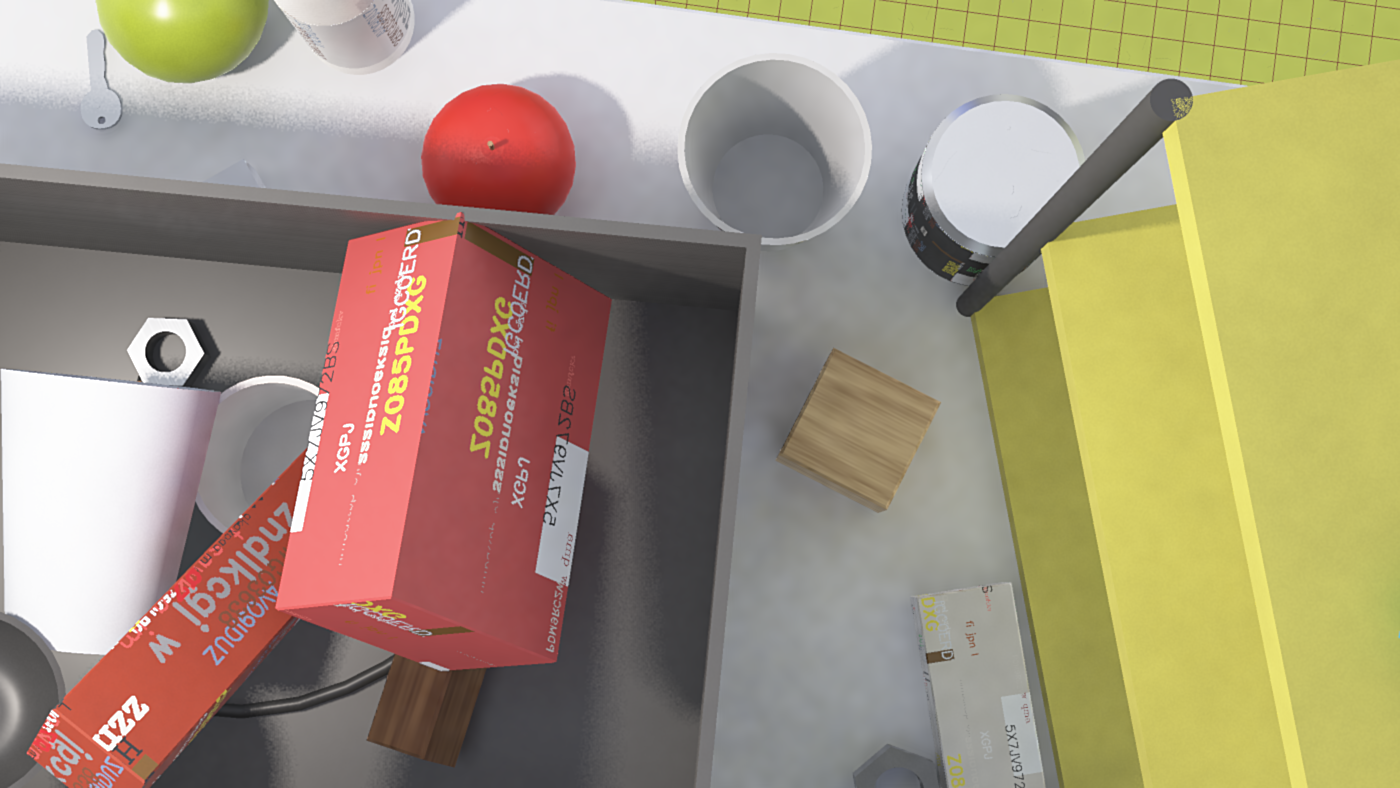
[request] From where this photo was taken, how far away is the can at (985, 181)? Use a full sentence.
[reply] The can at (985, 181) sits 39.3 inches from the camera.
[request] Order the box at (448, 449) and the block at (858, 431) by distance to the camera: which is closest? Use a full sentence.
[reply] In the depth comparison of the box at (448, 449) and the block at (858, 431), the closer one is the box.
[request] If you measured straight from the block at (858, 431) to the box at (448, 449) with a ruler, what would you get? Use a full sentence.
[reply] Between the block at (858, 431) and the box at (448, 449), the distance is 9.8 inches.
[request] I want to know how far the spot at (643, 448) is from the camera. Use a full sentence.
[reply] The camera is separated from the spot at (643, 448) by 43.2 inches.
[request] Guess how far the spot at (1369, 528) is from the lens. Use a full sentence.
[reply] From the viewpoint of this photo, the spot at (1369, 528) is 24.2 inches away.
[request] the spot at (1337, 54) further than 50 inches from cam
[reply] Yes
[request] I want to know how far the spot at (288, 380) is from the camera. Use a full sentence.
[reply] The spot at (288, 380) is at a depth of 39.2 inches.
